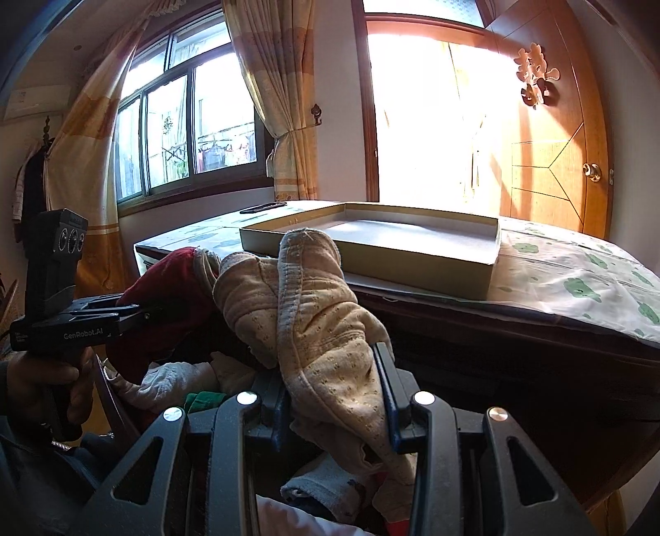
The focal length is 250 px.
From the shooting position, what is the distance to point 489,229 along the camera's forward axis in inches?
13.64

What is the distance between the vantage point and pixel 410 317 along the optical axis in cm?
17.9

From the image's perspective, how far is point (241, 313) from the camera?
0.097m

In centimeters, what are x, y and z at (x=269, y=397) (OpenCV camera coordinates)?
(-2.2, 3.8, 7.9)

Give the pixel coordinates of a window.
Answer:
(181,120)

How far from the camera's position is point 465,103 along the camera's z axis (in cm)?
206.5

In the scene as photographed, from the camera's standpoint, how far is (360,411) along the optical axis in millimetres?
76

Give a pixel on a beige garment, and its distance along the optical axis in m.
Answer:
(322, 313), 0.098 m

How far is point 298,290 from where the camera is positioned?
9.8 cm

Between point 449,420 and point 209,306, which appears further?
point 209,306

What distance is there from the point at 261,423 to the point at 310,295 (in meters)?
0.051

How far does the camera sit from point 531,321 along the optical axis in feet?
0.451

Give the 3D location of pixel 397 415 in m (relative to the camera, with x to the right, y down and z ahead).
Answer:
(0.020, 0.041, 0.071)

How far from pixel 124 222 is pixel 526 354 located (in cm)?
238.6

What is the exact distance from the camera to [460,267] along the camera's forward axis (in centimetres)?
17.0

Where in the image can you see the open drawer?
(120, 396)

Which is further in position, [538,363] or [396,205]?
[396,205]

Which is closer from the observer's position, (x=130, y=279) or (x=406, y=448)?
(x=406, y=448)

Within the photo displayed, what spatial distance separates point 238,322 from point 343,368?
0.045 meters

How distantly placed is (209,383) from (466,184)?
3.069 m
